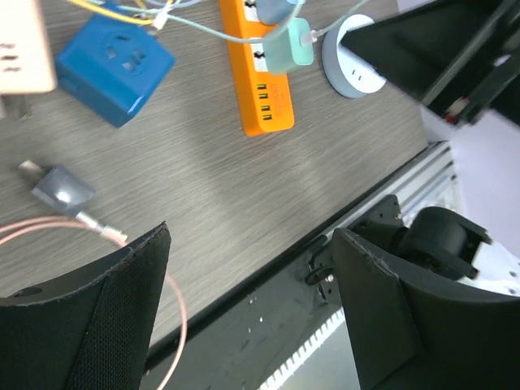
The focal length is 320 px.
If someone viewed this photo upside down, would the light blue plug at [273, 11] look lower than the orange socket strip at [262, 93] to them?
yes

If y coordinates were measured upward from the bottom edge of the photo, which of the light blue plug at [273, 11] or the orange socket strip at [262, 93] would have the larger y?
the light blue plug

